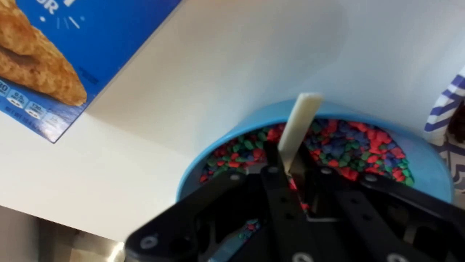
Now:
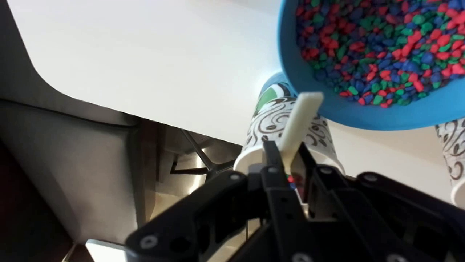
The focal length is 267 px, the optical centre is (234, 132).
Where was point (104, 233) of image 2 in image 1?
out of view
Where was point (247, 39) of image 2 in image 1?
[162, 169]
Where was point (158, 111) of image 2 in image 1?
[62, 215]
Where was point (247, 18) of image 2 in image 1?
[163, 154]
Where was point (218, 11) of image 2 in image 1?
[134, 145]
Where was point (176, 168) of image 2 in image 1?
hidden
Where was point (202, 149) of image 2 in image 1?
hidden
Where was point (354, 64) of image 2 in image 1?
hidden
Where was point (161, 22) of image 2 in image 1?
[72, 143]
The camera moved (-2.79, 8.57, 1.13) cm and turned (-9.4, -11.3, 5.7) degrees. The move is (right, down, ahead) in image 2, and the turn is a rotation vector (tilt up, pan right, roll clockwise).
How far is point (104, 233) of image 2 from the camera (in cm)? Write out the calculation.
In image 1: out of view, so can't triangulate
Depth ≈ 156.4 cm
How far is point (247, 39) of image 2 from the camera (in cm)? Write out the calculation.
In image 1: (162, 169)
Lens distortion: small
Corrected for the turn = (162, 169) rotated by (9.4, 11.3, -5.7) degrees = (218, 129)
Parallax in y = 129 − 39 = 90 px
Pixels from centre = 129 − 132 = -3 px
Depth = (focal length × move down − pixels from centre × move ahead) / parallax = (267 × 8.57 − (-3) × 1.13) / 90 = (2288.19 − (-3.39)) / 90 = 2291.58 / 90 = 25.5 cm
